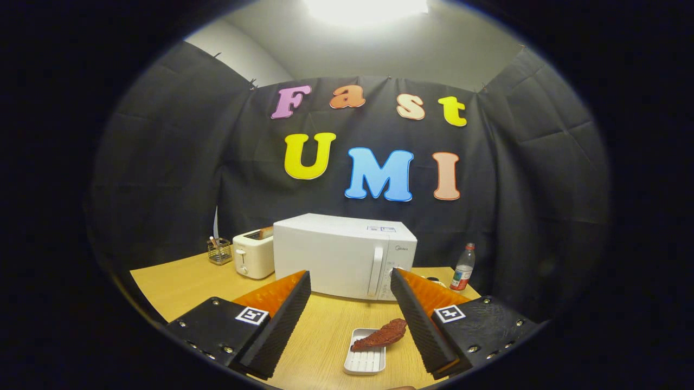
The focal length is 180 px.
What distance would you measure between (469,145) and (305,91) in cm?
114.6

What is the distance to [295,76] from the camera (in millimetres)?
1738

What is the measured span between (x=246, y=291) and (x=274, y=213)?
0.61 m

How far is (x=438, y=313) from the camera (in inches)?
2.60

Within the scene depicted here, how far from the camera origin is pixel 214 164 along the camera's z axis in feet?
2.89

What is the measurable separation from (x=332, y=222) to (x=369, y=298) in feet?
1.04

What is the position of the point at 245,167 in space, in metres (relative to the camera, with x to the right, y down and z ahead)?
(-0.686, -0.256, 0.965)

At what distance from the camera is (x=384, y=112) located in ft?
3.01

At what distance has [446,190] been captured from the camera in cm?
85.6

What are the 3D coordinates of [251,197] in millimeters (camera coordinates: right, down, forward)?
(-628, -30, 971)

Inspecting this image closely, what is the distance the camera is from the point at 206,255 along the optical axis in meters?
0.60

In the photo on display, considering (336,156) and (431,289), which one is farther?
(336,156)

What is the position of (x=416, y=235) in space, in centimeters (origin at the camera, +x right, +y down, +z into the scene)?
(32.7, 19.8, 86.7)

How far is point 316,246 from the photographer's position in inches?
18.11

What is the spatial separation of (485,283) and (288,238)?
1110 millimetres

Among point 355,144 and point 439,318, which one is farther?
point 355,144

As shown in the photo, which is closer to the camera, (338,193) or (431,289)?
(431,289)

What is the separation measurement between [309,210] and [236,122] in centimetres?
95.2

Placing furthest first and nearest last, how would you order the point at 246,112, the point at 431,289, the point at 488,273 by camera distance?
the point at 246,112, the point at 488,273, the point at 431,289

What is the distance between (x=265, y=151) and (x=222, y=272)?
835 millimetres

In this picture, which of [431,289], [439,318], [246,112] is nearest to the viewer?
[439,318]

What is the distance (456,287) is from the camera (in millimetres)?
441

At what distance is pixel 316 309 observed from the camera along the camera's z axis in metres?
0.41
